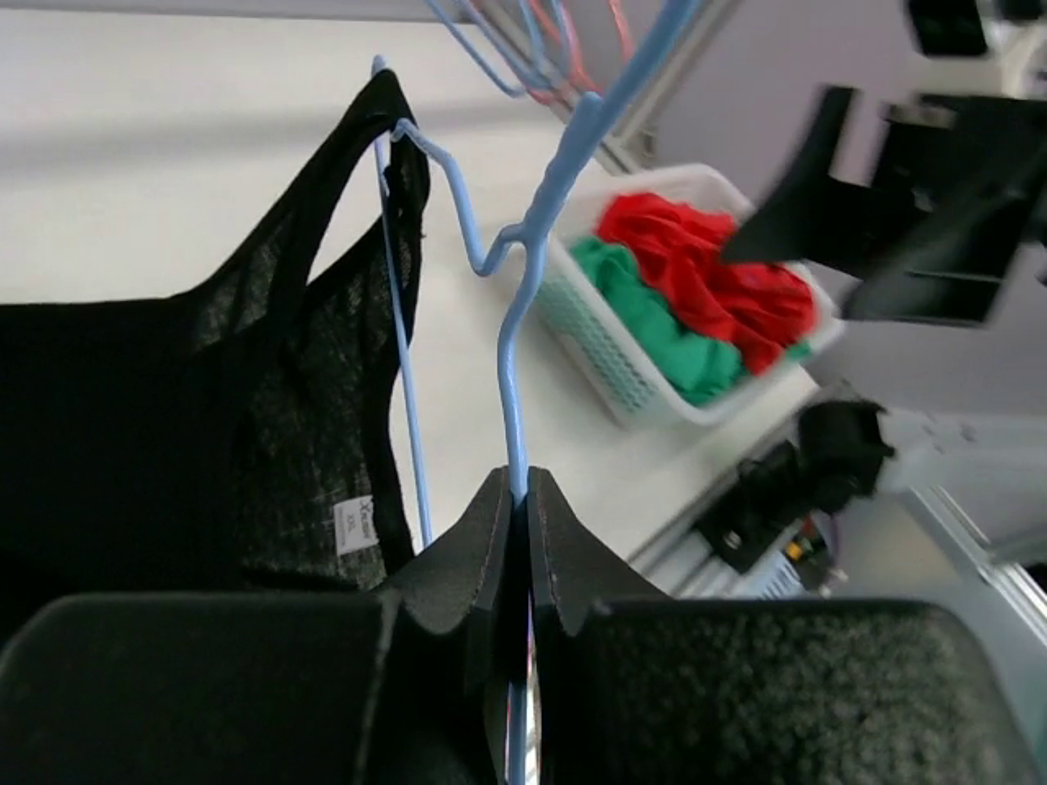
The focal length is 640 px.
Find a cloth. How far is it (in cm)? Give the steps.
Pixel: (754, 306)
Endpoints: (622, 195), (792, 346)
Span in the image = √((792 − 622)² + (346 − 195)²) = 227 px
Real span ≈ 22.5 cm
Depth = focal length × real span / span in the image = 640 × 22.5 / 227 = 63.4 cm
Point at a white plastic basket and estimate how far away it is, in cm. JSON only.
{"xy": [576, 311], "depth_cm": 59.7}
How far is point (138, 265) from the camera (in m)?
0.488
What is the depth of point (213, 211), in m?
0.544
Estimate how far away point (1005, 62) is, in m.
0.308
